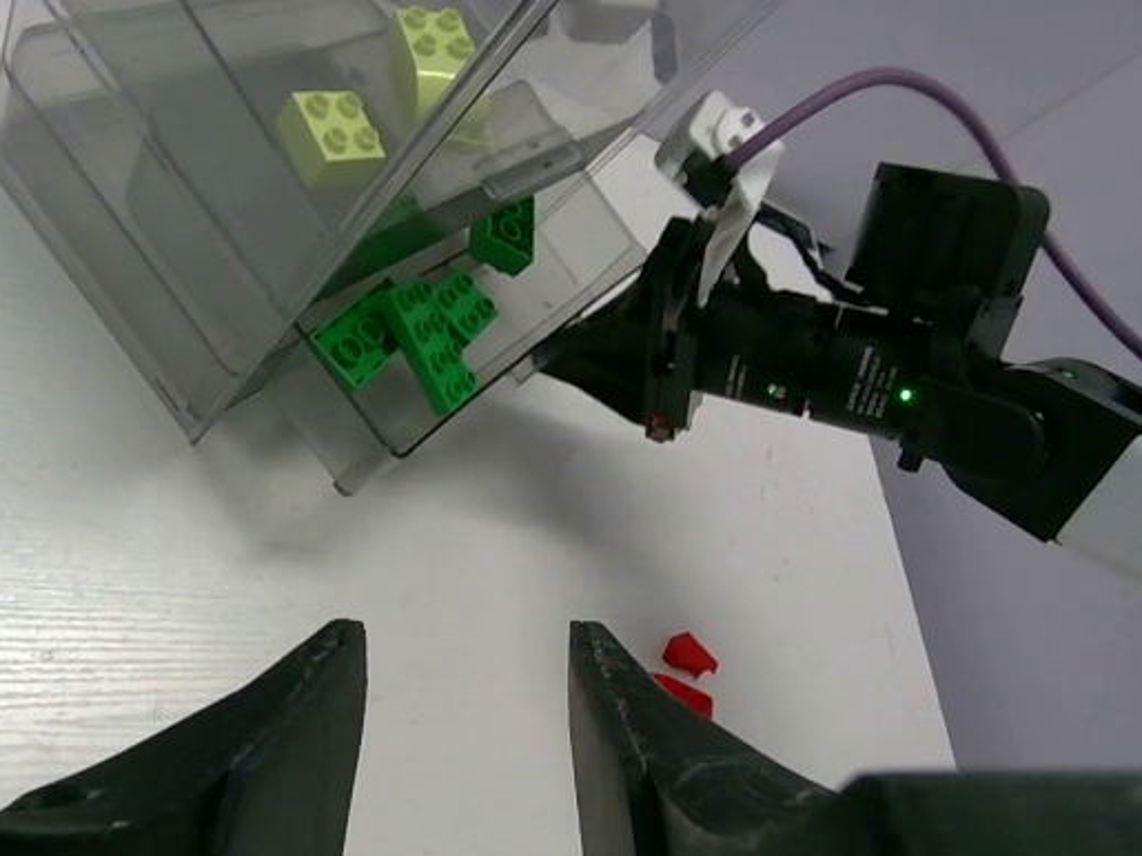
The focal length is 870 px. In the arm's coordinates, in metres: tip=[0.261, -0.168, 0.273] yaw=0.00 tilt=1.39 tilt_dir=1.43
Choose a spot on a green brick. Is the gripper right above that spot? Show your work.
Green brick: at (504, 238)
Going straight down, the gripper lands at: (77, 816)
Error right in the picture: about 0.128 m
Error up in the picture: about 0.296 m
Picture right, in the arm's axes = (cos(yaw), sin(yaw)) = (cos(0.00), sin(0.00)) = (1.000, 0.000)
Picture up, in the arm's axes = (-sin(yaw), cos(yaw)) = (0.000, 1.000)
Move = error right * picture right + error up * picture up = 0.128 * (1.000, 0.000) + 0.296 * (0.000, 1.000) = (0.128, 0.296) m
Goal = tip + move = (0.261, -0.168) + (0.128, 0.296) = (0.389, 0.128) m
Length of the move = sqrt(0.128^2 + 0.296^2) = 0.322 m
Lined up (within 0.02 m)? 0.322 >= 0.02, so no
